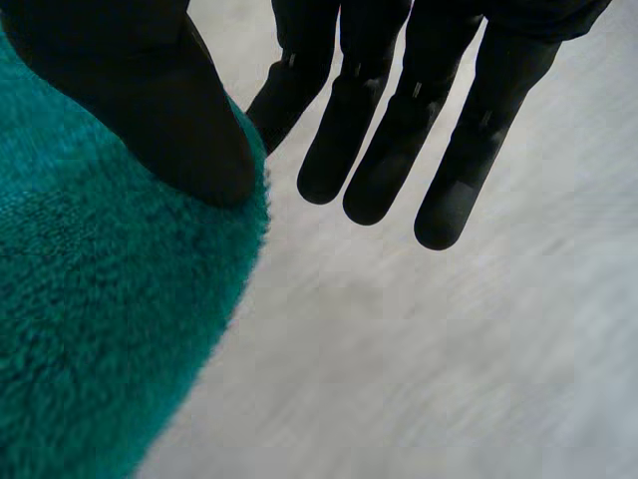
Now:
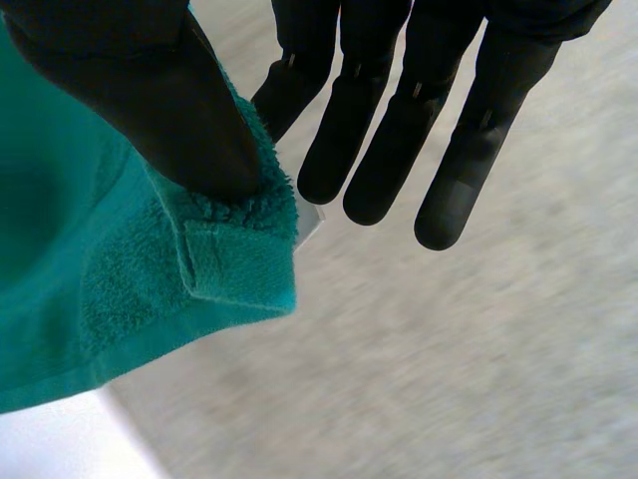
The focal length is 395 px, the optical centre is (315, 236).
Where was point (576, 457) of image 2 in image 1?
out of view
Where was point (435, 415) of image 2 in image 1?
out of view
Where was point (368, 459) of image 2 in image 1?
out of view
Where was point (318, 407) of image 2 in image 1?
out of view
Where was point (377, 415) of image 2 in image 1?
out of view
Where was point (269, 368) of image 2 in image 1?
out of view
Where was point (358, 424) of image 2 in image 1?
out of view
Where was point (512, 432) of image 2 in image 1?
out of view
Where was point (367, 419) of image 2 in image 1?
out of view
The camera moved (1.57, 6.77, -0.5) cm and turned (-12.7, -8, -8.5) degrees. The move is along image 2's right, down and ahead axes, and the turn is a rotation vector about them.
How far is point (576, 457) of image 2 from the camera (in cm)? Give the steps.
In image 1: out of view, so can't triangulate
Depth by eye ~ 57.4 cm
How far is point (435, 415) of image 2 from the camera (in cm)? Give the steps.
In image 1: out of view, so can't triangulate
Depth by eye ~ 57.2 cm
